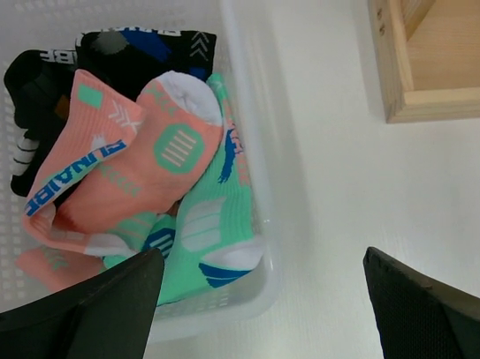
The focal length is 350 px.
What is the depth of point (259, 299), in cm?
28.2
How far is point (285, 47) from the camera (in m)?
0.43
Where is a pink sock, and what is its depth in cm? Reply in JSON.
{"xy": [151, 175], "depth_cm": 33.1}
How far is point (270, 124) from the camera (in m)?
0.42
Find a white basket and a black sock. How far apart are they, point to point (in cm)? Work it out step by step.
White basket: pixel (6, 26), depth ≈ 34.7 cm
Black sock: pixel (125, 57), depth ≈ 32.4 cm
Offset in the image plane ≈ 13.7 cm
Depth offset = 34.7 - 32.4 = 2.3 cm
Straight-line distance = √(offset in the image plane² + depth offset²) = √(13.7² + 2.3²) = 13.9 cm
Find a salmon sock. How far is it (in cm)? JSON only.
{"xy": [104, 123], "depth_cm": 28.8}
